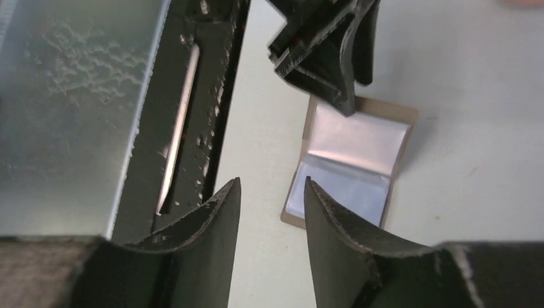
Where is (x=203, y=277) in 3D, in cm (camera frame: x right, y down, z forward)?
(-1.7, 3.0, 6.8)

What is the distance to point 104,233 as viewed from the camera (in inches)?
14.39

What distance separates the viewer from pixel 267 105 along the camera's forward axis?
34.8 cm

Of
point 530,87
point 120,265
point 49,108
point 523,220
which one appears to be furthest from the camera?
point 49,108

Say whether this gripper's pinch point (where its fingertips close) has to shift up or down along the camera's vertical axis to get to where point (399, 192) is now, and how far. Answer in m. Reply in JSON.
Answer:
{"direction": "down", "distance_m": 0.023}

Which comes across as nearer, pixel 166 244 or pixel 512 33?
pixel 166 244

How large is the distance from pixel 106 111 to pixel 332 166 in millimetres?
339

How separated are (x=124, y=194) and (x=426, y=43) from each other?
42.0 centimetres

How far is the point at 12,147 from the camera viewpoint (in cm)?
44.1

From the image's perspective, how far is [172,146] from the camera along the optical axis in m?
0.367

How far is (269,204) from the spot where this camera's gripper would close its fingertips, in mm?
178

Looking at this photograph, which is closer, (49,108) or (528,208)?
(528,208)

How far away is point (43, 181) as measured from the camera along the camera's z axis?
411 mm

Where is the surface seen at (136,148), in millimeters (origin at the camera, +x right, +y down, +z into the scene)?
(-189, -8, 378)

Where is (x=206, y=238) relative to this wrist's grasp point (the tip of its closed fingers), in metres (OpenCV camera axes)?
(-0.017, 0.006, -0.075)

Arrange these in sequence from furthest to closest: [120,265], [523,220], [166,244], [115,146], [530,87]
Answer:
[115,146] → [530,87] → [523,220] → [166,244] → [120,265]

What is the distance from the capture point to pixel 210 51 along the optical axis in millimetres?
386

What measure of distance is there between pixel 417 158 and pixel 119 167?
1.237 feet

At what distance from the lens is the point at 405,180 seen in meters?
0.290

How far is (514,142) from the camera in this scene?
0.272m

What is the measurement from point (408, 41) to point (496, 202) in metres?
0.195

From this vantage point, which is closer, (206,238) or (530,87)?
(206,238)

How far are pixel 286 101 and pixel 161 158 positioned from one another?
0.181 meters

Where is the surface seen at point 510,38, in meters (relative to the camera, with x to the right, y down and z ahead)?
(0.253, -0.124, 0.293)

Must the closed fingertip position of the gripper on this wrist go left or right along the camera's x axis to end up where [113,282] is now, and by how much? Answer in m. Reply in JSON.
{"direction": "left", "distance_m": 0.019}

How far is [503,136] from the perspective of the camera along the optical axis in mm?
276

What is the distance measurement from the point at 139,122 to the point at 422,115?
362 millimetres
